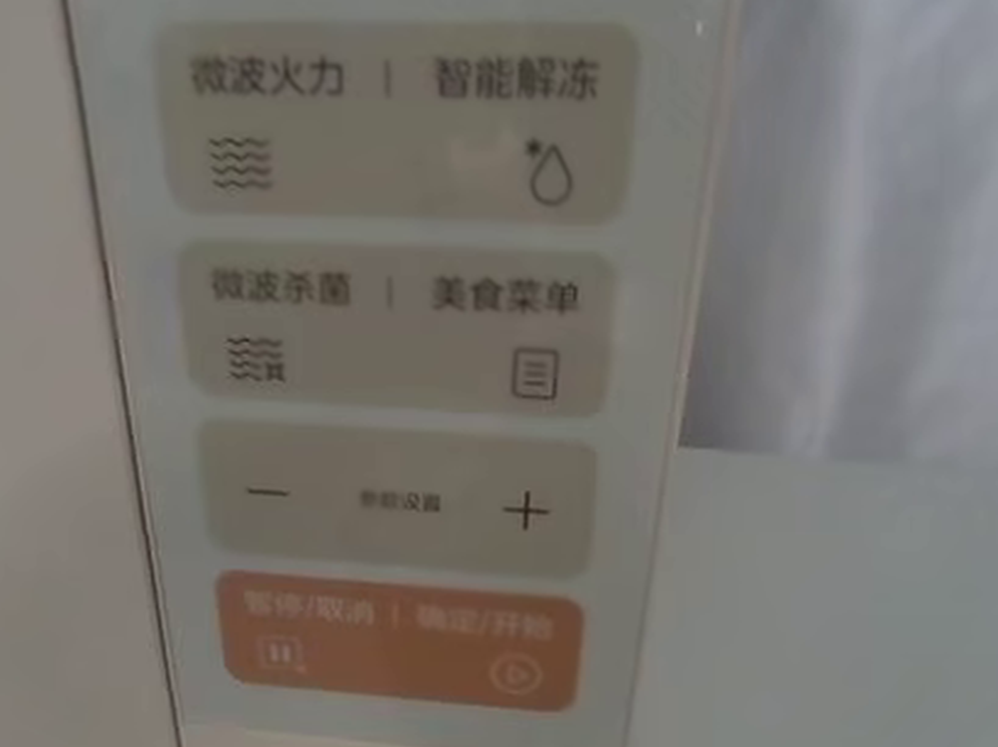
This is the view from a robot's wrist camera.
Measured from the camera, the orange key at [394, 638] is 15.5 cm away.
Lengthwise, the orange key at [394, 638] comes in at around 5.8 cm.
